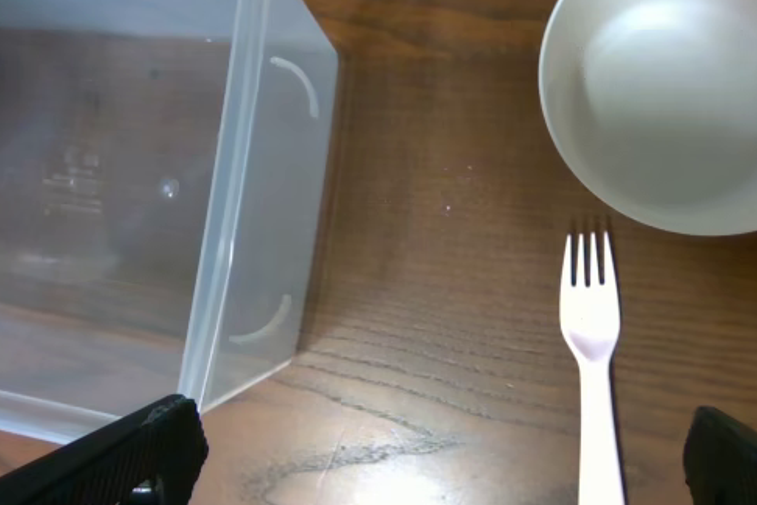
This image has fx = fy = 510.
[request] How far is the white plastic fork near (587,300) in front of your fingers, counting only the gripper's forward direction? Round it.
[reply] about 13 centimetres
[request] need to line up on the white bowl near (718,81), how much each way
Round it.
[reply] 12 centimetres to the right; 5 centimetres up
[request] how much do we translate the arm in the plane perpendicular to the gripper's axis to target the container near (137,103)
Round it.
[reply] 16 centimetres to the left; 3 centimetres up
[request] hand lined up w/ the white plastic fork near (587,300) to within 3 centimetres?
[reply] no
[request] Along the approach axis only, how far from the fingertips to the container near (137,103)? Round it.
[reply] about 21 centimetres
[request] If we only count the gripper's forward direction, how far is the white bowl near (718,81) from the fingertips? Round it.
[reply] about 16 centimetres
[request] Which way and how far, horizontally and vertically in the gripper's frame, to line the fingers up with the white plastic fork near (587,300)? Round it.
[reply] 7 centimetres to the right; 4 centimetres down
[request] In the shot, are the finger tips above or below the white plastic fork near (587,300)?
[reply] below
